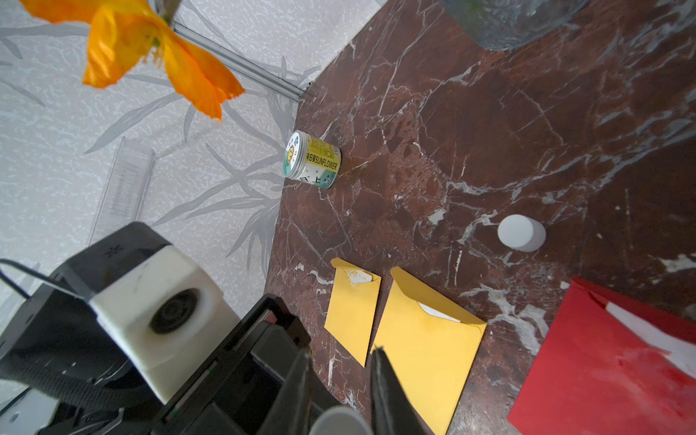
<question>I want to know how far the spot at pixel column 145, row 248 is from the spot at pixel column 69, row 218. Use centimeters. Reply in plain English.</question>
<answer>The distance of the spot at pixel column 145, row 248 from the spot at pixel column 69, row 218 is about 68.7 cm.</answer>
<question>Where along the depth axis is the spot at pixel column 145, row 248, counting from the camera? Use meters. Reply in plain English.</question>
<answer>The distance from the camera to the spot at pixel column 145, row 248 is 0.097 m.</answer>
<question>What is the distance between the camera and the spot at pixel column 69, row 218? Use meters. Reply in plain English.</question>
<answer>The spot at pixel column 69, row 218 sits 0.542 m from the camera.</answer>
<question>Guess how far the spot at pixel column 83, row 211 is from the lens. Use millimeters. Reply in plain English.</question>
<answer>In camera coordinates, the spot at pixel column 83, row 211 has a depth of 554 mm.</answer>
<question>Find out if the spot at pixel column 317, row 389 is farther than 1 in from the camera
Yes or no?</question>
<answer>Yes</answer>
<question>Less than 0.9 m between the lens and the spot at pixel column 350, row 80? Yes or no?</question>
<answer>Yes</answer>
